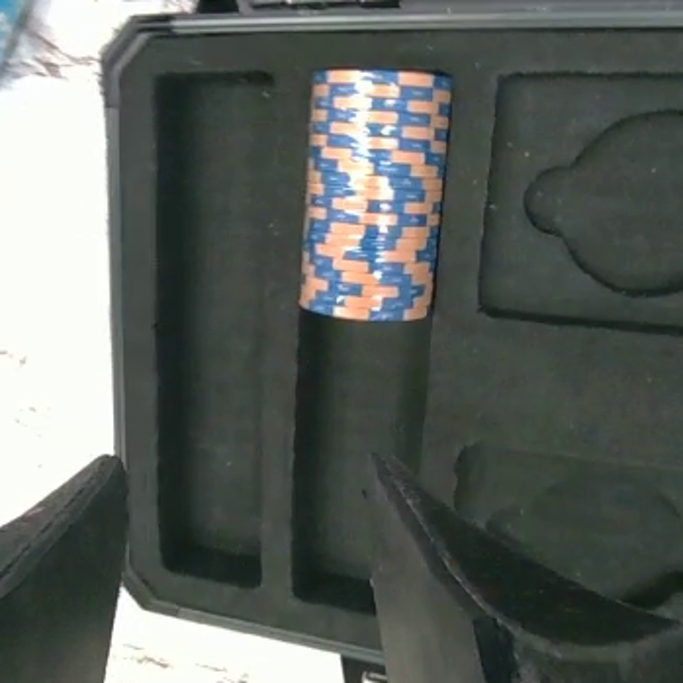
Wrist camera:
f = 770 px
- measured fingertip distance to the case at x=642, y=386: 127 mm.
